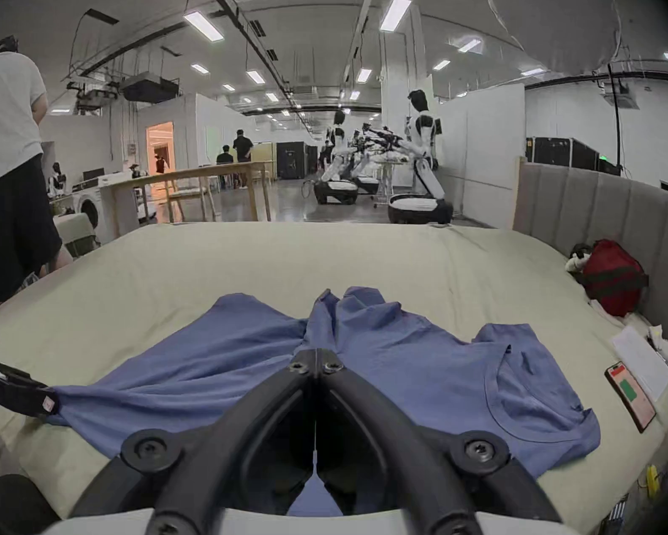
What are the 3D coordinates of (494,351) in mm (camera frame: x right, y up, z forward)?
(237, -127, 291)

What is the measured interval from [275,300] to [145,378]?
28.4 centimetres

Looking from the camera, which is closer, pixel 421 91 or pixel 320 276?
pixel 320 276

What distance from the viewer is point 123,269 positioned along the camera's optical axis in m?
0.552

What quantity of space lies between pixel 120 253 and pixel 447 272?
1125 millimetres

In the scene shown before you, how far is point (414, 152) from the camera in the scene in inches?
81.39

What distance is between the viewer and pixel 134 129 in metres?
4.744

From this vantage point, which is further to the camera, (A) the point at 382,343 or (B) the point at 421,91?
(B) the point at 421,91

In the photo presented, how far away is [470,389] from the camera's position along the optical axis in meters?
0.250

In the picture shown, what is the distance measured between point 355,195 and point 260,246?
3203mm

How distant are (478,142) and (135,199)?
4257 mm

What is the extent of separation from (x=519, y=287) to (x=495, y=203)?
2.492m

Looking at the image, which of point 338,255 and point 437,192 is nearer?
point 338,255

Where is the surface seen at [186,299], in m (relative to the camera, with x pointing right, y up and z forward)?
(-0.312, -0.073, 0.446)

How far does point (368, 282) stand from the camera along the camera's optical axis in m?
0.547

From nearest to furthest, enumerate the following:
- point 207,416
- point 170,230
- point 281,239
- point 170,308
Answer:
point 207,416 < point 170,308 < point 281,239 < point 170,230

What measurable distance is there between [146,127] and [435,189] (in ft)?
26.467

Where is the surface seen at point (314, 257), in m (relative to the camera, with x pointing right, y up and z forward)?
(-0.054, 0.027, 0.679)

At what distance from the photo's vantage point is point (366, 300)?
17.19 inches

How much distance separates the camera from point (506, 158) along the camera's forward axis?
80.81 inches

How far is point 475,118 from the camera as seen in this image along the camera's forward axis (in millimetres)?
2338

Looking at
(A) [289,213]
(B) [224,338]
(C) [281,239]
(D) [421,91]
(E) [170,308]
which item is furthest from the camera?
(A) [289,213]

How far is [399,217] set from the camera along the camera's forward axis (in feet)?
7.947
